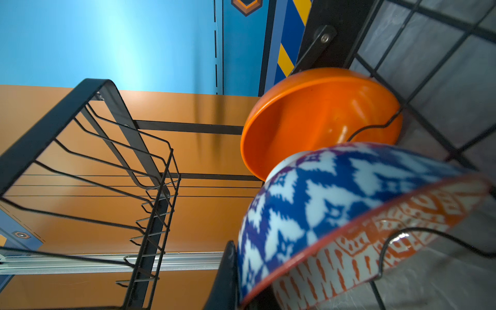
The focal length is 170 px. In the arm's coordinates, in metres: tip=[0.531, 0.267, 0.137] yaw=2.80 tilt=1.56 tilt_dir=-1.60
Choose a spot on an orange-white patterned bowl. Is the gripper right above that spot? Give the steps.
Orange-white patterned bowl: at (335, 209)
Going straight down, the gripper lands at: (445, 251)
Offset right in the image ≈ 0.058 m (measured parallel to the ground, though from here the point appears left of the landing spot)
Offset up in the image ≈ -0.008 m (measured parallel to the ground, though from here the point appears above the landing spot)
Image right, in the arm's axes = (cos(yaw), sin(yaw)) = (cos(2.80), sin(2.80)) = (-0.942, 0.335)
Image up, in the arm's axes = (-sin(yaw), cos(yaw)) = (-0.335, -0.942)
Move = offset right · image right + offset up · image up = 0.058 · (-0.942, 0.335) + (-0.008) · (-0.335, -0.942) = (-0.052, 0.027) m
Target = tip + move = (0.531, 0.267) + (-0.052, 0.027) = (0.479, 0.294) m
Length of the move = √((-0.052)² + 0.027²) = 0.059 m
Lined up (within 0.02 m)? 0.059 ≥ 0.02, so no
